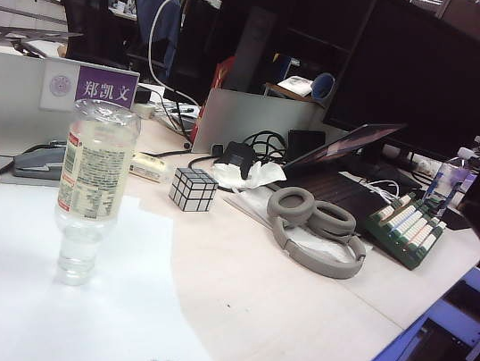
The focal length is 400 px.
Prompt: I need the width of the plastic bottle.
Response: 2.4 inches.

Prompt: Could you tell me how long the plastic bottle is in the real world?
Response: 8.0 inches.

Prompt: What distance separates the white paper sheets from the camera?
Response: 16.3 inches.

